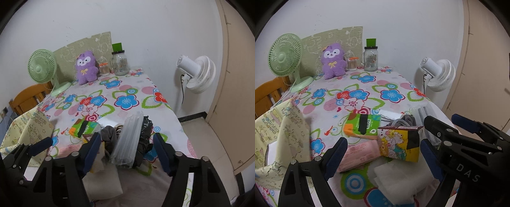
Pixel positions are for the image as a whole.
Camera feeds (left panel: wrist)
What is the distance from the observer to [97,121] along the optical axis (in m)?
0.230

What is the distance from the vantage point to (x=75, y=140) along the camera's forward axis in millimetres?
219

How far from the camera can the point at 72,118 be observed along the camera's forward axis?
0.960ft

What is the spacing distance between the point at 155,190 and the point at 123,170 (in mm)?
68

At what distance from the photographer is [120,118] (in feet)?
0.859

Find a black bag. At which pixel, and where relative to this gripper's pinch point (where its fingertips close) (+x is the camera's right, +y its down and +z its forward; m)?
(146, 127), offset (0.036, -0.001, 0.058)

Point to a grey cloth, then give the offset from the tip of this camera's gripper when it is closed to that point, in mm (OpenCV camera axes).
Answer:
[108, 135], offset (-31, 9, 31)

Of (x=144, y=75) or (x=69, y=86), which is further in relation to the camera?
(x=69, y=86)

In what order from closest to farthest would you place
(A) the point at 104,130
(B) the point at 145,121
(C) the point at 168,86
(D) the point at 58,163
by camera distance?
(D) the point at 58,163, (A) the point at 104,130, (B) the point at 145,121, (C) the point at 168,86

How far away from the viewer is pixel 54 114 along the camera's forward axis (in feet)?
1.101

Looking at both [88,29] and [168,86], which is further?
[168,86]

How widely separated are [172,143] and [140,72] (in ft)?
1.496

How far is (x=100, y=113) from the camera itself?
0.968ft

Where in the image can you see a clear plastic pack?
[127, 140]

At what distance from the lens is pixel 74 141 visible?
8.59 inches

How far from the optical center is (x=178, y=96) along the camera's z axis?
0.821 m

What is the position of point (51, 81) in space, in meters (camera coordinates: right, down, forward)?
(-0.627, -0.233, 0.613)

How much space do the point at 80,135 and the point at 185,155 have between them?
21.1 cm

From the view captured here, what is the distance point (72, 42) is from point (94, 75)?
0.322m

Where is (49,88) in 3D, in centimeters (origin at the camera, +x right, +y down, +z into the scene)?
(-62.8, -16.9, 60.3)
